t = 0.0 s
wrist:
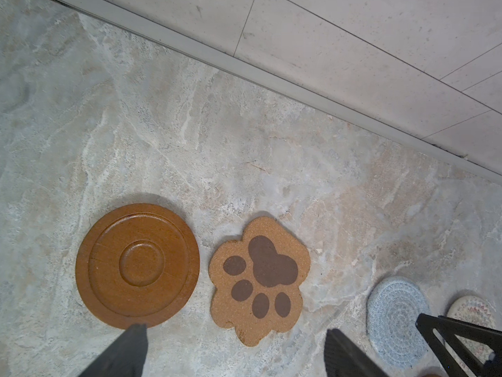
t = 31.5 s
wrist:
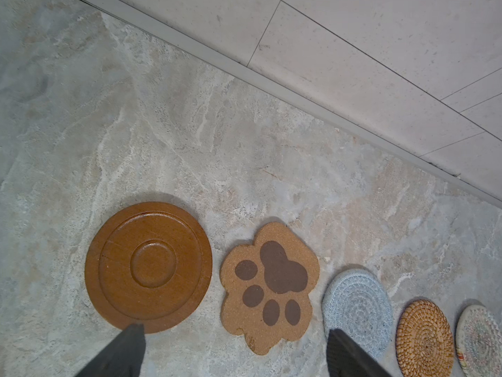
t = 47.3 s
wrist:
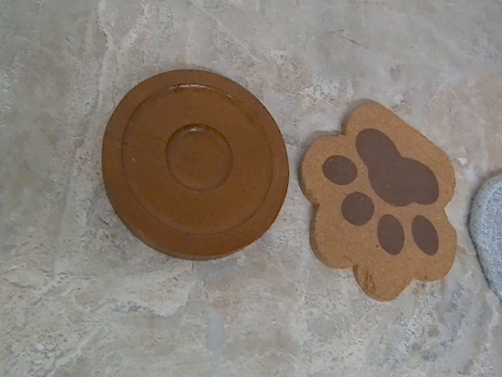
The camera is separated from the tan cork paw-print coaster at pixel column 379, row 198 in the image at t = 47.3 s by 28.8 centimetres.
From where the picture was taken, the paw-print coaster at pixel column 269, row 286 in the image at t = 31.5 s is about 25.4 centimetres away.
